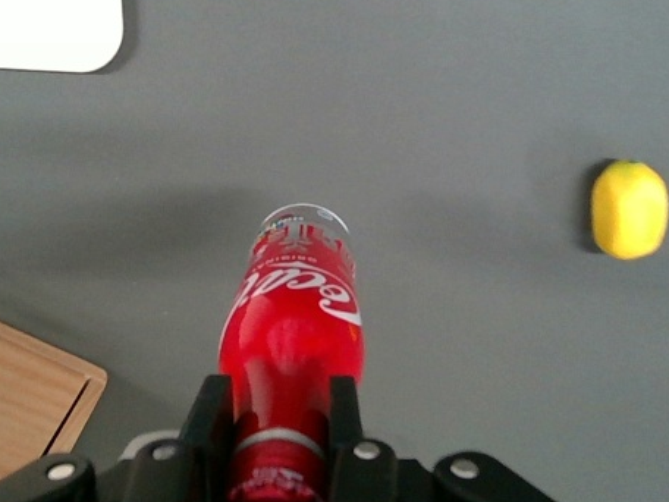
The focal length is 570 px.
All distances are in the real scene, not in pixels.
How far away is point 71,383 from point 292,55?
0.335 m

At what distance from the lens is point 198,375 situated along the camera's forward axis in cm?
52.9

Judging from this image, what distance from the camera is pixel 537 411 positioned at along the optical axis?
569mm

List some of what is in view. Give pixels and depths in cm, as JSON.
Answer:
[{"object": "lemon", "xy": [630, 207], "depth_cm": 43.4}]

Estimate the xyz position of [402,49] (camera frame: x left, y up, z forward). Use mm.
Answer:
(-51, 151, 416)

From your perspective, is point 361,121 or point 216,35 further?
point 361,121

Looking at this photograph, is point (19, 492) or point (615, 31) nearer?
point (19, 492)

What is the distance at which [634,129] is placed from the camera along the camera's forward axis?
0.454 metres

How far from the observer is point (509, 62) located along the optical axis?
0.425 metres

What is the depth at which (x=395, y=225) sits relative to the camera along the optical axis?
0.476m

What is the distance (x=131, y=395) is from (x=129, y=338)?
0.064 m

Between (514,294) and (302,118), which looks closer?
(302,118)

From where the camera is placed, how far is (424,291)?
0.505 meters

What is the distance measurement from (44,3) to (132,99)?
89mm

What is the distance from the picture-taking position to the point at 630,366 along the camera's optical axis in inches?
21.75

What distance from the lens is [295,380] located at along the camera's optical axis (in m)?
0.159

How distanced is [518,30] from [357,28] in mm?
120

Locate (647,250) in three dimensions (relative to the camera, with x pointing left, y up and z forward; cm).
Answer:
(-24.6, 0.1, 45.5)
